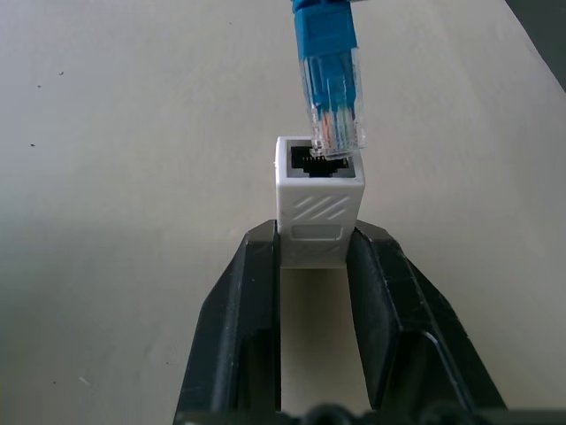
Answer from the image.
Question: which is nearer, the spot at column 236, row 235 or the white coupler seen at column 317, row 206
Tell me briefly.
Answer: The white coupler seen at column 317, row 206 is nearer the lens.

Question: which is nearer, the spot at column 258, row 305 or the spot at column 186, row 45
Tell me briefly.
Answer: The spot at column 258, row 305 is nearer the lens.

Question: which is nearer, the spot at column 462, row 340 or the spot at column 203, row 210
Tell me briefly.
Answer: The spot at column 462, row 340 is nearer the lens.

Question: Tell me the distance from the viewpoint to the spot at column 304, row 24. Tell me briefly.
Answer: It's 65 millimeters away.

